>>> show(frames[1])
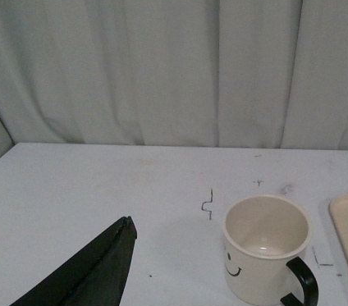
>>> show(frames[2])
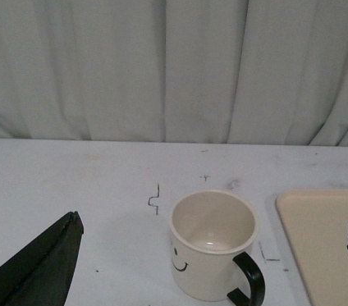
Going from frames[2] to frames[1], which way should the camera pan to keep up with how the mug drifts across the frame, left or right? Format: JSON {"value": "right"}
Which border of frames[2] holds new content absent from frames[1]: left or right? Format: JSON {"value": "right"}
